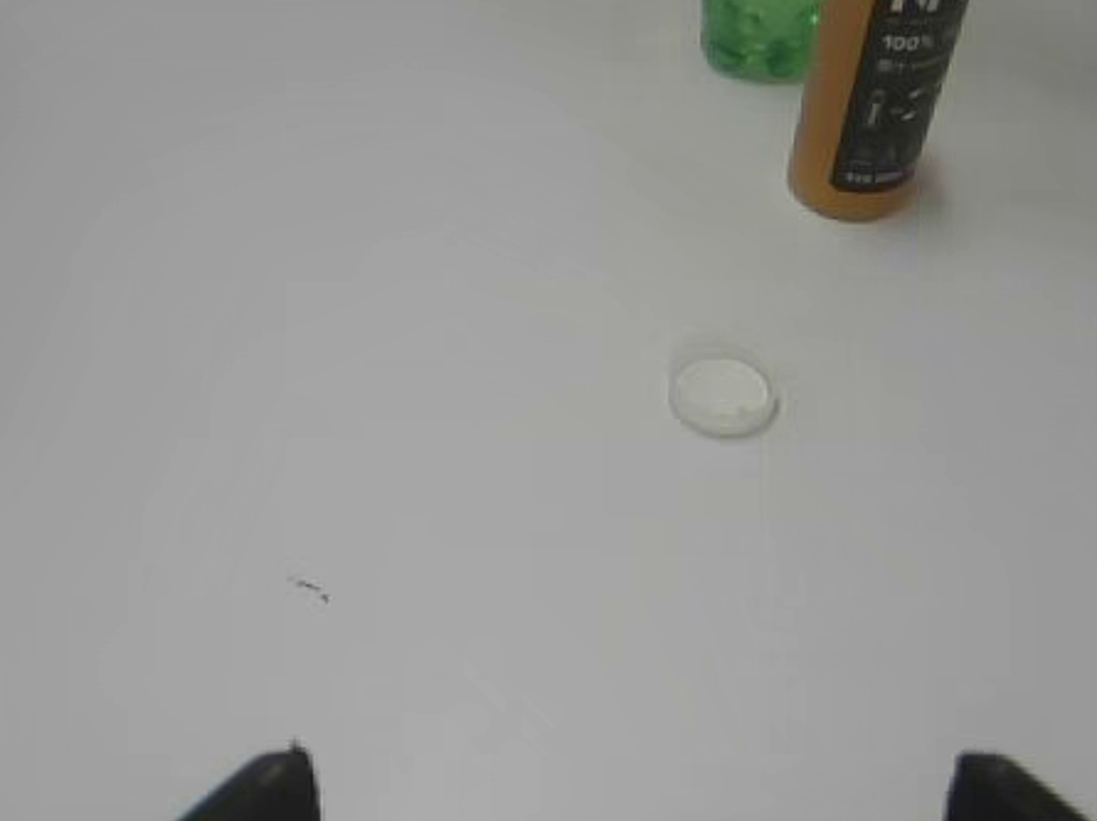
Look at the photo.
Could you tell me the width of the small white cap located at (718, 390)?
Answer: 3.8 centimeters
